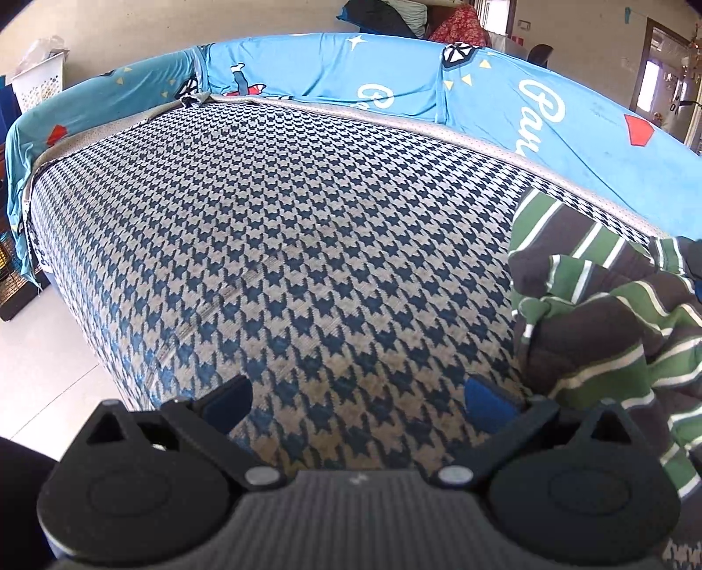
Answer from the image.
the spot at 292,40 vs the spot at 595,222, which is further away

spot at 292,40

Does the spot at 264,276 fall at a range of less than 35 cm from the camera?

yes

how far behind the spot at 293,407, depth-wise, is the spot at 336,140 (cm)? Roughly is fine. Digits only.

27

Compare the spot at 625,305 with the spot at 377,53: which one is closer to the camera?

spot at 625,305

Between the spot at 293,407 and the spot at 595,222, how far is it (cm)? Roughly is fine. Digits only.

32

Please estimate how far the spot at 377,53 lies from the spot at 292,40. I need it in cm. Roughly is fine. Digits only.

22

